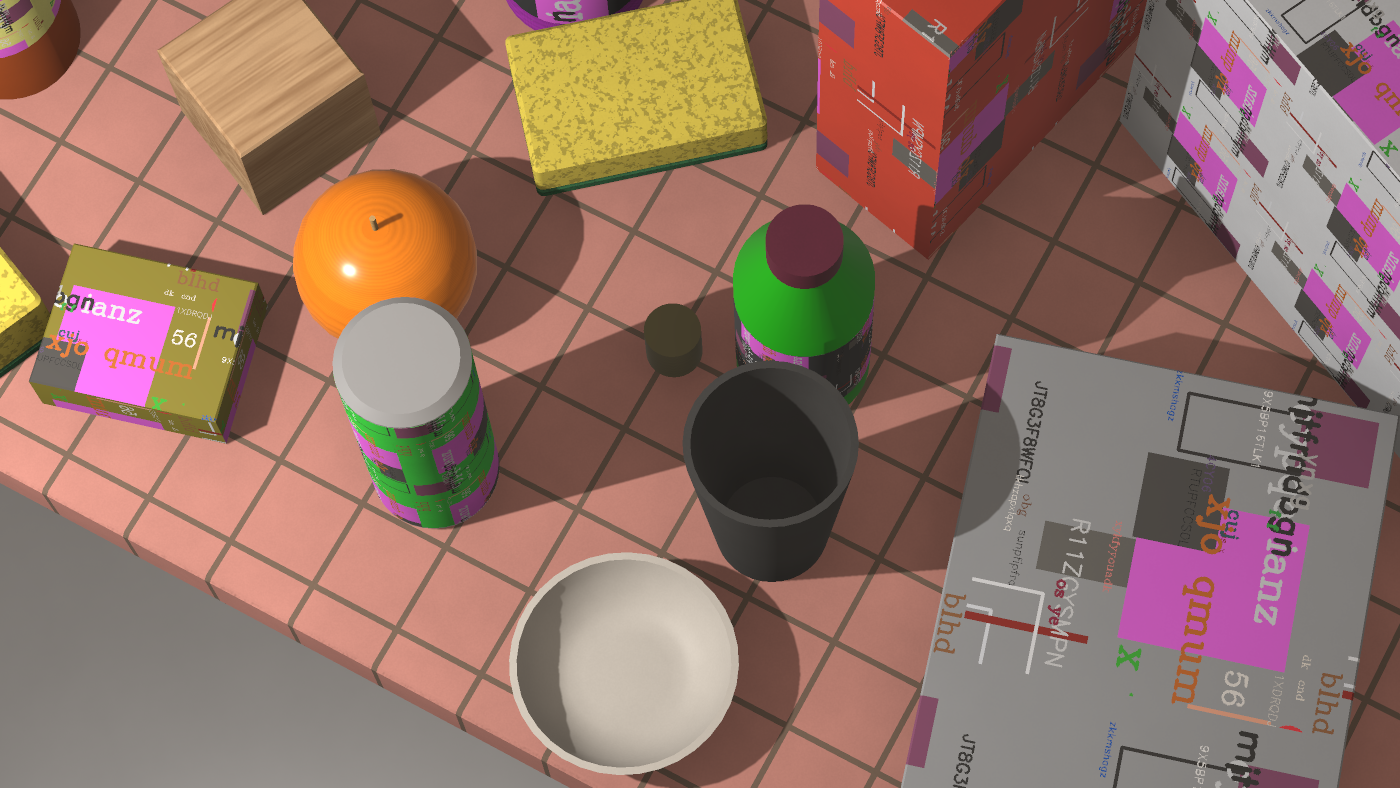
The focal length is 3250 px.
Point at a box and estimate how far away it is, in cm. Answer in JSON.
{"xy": [149, 343], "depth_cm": 134.7}
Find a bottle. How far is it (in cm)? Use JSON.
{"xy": [806, 297], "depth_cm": 125.9}
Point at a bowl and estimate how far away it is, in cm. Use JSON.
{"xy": [623, 663], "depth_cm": 132.0}
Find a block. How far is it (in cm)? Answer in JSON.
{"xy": [270, 95], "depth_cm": 134.7}
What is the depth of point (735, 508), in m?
1.342
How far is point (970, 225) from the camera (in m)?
1.387
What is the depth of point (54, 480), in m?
1.358
